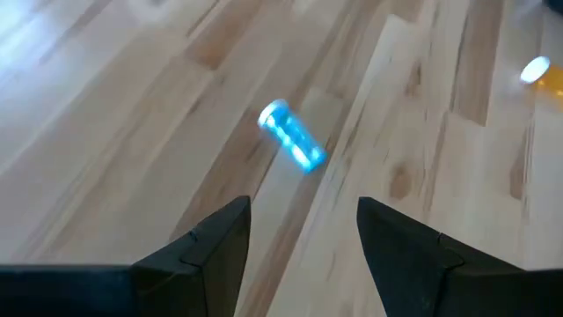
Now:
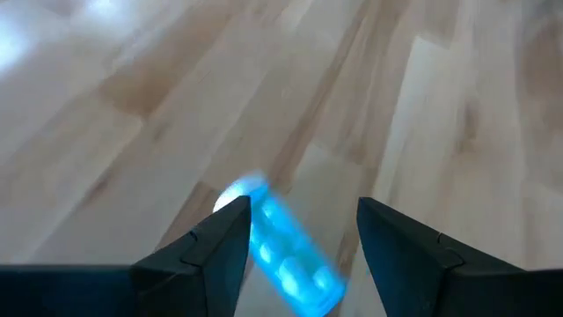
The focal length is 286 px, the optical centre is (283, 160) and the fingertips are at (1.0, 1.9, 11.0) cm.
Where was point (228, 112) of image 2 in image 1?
[262, 67]
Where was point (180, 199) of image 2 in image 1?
[238, 117]
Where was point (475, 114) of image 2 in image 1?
[422, 68]
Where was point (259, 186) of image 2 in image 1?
[283, 107]
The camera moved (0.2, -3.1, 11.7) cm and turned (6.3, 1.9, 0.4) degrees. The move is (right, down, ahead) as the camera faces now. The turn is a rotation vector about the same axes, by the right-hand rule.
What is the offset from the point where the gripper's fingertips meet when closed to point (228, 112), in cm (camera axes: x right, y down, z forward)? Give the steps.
In image 1: (262, 67)
Lens distortion: small
With the camera's turn undone = (262, 67) rotated by (-6.3, -1.9, -0.4) degrees = (253, 101)
Shift in x = 253 - 228 = 25 px
Pixels from centre = 253 - 283 = -30 px
Depth = (focal length · move right - pixels from centre · move ahead) / shift = (286 · 0.2 - (-30) · 11.7) / 25 = (57.2 - (-351)) / 25 = 408.2 / 25 = 16.3 cm
Right of the camera = (x - centre x) · depth / focal length = (228 - 283) · 16.3 / 286 = -3.1 cm
Down from the camera = (y - centre y) · depth / focal length = (112 - 160) · 16.3 / 286 = -2.7 cm
From the fingertips = (right, down, depth) - fingertips = (-3.1, -2.7, 16.3) - (1.0, 1.9, 11.0) = (-4.1, -4.6, 5.3) cm
Would closing now pinch that exact spot? no
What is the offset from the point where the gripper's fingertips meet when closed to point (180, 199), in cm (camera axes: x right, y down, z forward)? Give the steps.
In image 1: (238, 117)
Lens distortion: small
With the camera's turn undone = (238, 117) rotated by (-6.3, -1.9, -0.4) degrees = (229, 149)
Shift in y = 149 - 199 = -50 px
Pixels from centre = 149 - 160 = -11 px
Depth = (focal length · move down - pixels from centre · move ahead) / shift = (286 · (-3.1) - (-11) · 11.7) / (-50) = (-886.6 - (-128.7)) / (-50) = -757.9 / (-50) = 15.2 cm
Right of the camera = (x - centre x) · depth / focal length = (180 - 283) · 15.2 / 286 = -5.5 cm
Down from the camera = (y - centre y) · depth / focal length = (199 - 160) · 15.2 / 286 = 2.1 cm
From the fingertips = (right, down, depth) - fingertips = (-5.5, 2.1, 15.2) - (1.0, 1.9, 11.0) = (-6.5, 0.2, 4.2) cm
Would closing now pinch that exact spot? no
